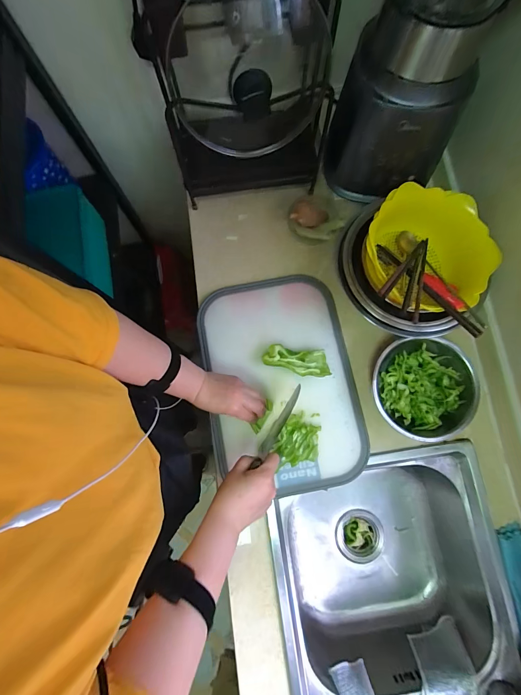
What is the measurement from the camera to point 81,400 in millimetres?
299

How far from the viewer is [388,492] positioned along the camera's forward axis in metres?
0.746

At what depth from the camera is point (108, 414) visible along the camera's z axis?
34.7 centimetres

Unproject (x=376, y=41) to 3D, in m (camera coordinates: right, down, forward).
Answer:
(0.165, -0.436, 0.451)

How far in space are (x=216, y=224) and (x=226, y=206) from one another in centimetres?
4.5

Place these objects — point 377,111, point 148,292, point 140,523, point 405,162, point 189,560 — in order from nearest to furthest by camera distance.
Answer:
point 140,523, point 189,560, point 377,111, point 405,162, point 148,292

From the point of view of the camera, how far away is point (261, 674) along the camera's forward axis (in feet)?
1.724

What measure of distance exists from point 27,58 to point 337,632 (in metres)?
1.265

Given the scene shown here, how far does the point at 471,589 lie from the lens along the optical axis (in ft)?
2.079

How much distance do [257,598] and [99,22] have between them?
1.050m

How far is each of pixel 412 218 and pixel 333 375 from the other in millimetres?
306

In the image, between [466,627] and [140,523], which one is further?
[466,627]

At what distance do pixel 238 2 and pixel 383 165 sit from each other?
303 millimetres

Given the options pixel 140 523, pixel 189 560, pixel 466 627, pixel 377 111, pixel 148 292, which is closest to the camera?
pixel 140 523

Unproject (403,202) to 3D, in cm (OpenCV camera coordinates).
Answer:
(23.5, -23.9, 52.0)

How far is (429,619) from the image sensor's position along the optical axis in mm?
648

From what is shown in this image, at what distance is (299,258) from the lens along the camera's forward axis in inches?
25.85

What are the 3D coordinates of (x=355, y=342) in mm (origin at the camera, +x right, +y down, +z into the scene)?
(194, -11, 646)

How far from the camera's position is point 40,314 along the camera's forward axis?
0.285 m

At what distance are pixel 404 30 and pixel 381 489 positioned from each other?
825mm

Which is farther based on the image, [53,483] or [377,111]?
[377,111]

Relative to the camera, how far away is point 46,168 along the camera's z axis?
2.210ft

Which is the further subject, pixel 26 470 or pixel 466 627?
pixel 466 627
